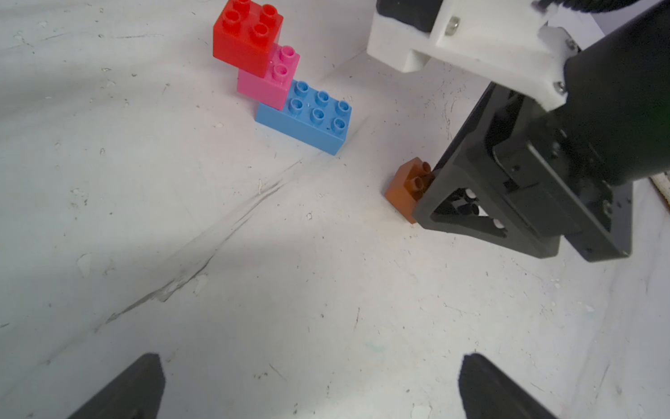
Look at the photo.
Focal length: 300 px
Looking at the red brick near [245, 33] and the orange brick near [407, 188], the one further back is the orange brick.
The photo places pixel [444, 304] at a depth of 22 centimetres.
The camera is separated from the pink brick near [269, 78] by 18 centimetres.
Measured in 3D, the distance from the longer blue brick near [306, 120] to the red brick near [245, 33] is 6 centimetres.
